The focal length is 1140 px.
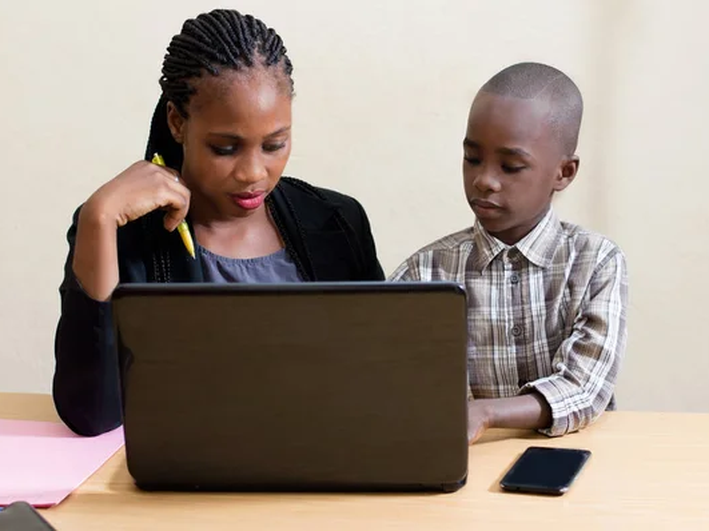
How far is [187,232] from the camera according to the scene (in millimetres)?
1555

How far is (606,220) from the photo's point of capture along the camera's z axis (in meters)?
2.60

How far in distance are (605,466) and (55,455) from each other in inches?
25.1

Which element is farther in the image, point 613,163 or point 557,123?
point 613,163

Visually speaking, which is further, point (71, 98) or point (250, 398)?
point (71, 98)

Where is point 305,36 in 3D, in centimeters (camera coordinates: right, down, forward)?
(-11, -52, 259)

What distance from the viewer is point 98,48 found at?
266 cm

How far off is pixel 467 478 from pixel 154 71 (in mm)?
1679

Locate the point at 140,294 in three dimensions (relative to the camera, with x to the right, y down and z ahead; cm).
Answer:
(-21, 3, 112)

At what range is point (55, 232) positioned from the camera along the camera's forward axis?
2.79 metres

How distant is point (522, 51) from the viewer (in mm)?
2550

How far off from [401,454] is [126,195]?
1.71 feet

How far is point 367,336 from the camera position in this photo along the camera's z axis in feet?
3.64

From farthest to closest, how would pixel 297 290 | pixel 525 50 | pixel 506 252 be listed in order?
pixel 525 50 → pixel 506 252 → pixel 297 290

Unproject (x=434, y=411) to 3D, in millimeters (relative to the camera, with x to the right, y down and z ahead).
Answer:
(80, 145, 1134)

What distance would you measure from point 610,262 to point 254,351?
0.66m

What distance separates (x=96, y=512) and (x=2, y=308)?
5.87ft

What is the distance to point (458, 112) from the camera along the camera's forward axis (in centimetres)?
258

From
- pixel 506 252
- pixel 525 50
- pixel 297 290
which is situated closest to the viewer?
pixel 297 290

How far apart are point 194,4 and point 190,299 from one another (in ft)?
5.43

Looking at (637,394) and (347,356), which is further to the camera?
(637,394)

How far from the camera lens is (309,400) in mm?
1134

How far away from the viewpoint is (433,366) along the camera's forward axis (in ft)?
3.66
